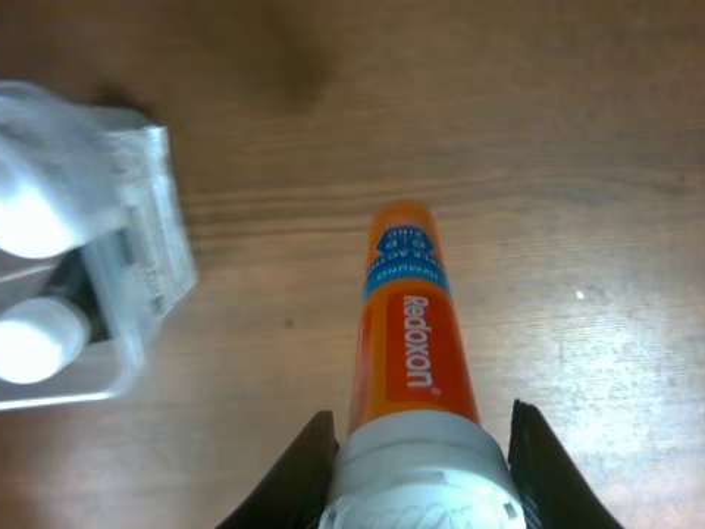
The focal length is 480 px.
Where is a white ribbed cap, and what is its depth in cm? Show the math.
Pixel: (35, 338)
Endpoints: (10, 308), (56, 372)
Apparent size = sqrt((56 - 10)^2 + (372 - 308)^2) = 79 px
Physical size: about 3.2 cm
Depth = focal length * physical size / apparent size = 480 * 3.2 / 79 = 19.4 cm
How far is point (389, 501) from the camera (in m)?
0.072
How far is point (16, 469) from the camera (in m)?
0.345
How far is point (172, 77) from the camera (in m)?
0.258
